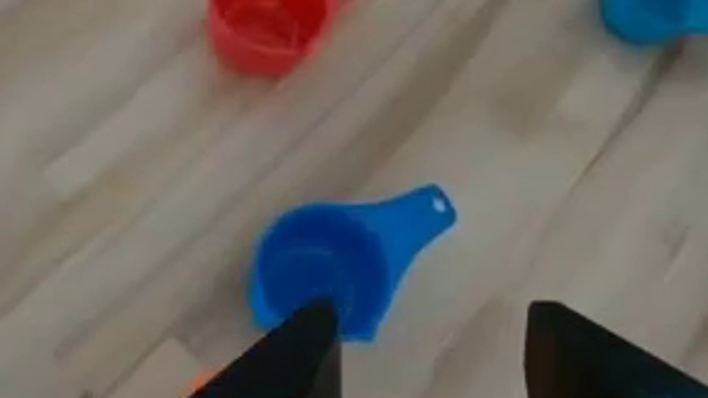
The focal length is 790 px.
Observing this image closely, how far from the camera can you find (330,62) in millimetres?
548

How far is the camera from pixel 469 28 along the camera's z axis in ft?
1.95

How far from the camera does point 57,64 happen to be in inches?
19.28

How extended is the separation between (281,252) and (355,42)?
176 millimetres

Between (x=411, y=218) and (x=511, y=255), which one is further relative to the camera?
(x=511, y=255)

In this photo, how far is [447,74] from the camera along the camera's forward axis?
0.57 m

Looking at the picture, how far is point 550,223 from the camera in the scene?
55.6cm

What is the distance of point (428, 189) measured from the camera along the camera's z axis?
49.0 centimetres

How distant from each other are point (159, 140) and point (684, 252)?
1.265 feet

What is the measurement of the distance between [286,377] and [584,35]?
600 mm

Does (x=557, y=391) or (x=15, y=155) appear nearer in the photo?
(x=557, y=391)

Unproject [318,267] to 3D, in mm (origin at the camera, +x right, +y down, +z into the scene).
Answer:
(-21, 41, 480)

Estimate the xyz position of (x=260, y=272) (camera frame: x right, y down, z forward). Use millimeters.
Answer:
(-52, 41, 443)

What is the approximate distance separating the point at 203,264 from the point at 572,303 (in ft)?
0.82

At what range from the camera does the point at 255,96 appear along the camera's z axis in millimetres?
522

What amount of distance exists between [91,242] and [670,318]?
0.40 m

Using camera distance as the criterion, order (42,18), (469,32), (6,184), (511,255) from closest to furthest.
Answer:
(6,184)
(42,18)
(511,255)
(469,32)

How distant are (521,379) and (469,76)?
22.0 cm

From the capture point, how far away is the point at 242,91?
521 millimetres

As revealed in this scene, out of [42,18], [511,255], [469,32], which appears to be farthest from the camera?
[469,32]

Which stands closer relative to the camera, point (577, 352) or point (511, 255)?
point (577, 352)

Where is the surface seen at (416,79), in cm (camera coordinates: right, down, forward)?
(4.5, -8.5, 56.5)

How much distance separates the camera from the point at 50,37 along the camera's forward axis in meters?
0.49
